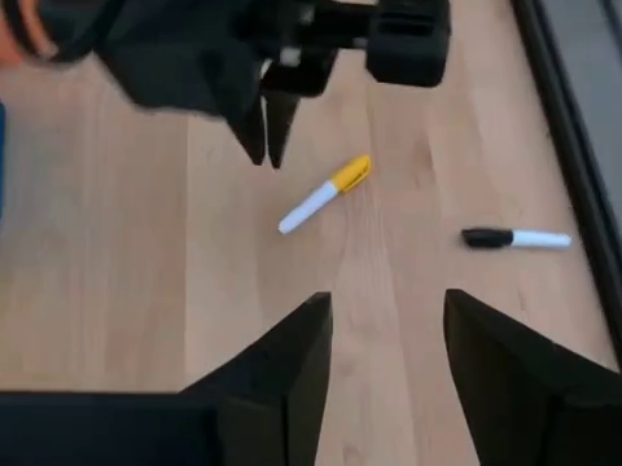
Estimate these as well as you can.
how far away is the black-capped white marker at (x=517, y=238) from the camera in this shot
It's roughly 11.9 inches from the lens.
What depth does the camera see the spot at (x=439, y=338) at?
Looks like 11.0 inches.
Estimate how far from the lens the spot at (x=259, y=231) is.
The camera is 11.8 inches from the spot at (x=259, y=231).
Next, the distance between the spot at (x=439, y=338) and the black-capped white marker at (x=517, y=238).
About 3.9 inches.
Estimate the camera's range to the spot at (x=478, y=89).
That's 14.1 inches.
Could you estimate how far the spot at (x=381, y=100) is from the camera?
Looks like 13.6 inches.
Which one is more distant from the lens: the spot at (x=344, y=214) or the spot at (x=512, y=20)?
The spot at (x=512, y=20) is farther.
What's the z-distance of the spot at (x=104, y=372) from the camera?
It's roughly 10.3 inches from the lens.
